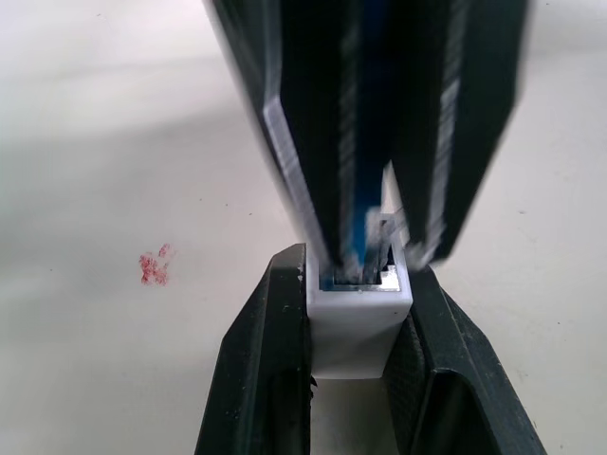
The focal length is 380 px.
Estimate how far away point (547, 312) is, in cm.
10.1
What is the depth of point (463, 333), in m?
0.065
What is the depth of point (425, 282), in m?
0.072
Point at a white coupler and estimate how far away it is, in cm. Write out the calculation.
Pixel: (359, 322)
Edges: (307, 313), (411, 303)
Size in pixels = √((411 - 307)² + (313 - 303)²) = 104 px
Actual size ≈ 1.8 cm
Depth = focal length · actual size / size in pixels = 380 · 1.8 / 104 = 6.6 cm
